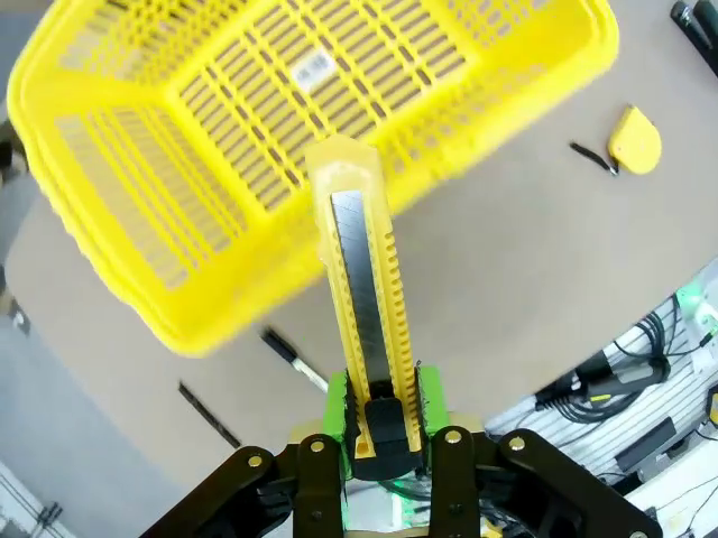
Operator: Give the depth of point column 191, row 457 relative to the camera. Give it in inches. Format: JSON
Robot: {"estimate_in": 22.0}
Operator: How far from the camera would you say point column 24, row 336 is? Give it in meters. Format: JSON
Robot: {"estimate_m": 1.669}
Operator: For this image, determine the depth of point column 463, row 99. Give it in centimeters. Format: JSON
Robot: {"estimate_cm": 27.2}
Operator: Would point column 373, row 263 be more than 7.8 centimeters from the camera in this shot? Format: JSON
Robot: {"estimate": true}
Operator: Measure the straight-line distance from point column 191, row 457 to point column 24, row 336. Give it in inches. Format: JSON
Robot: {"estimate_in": 75.5}
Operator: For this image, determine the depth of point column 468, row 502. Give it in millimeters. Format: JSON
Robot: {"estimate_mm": 80}
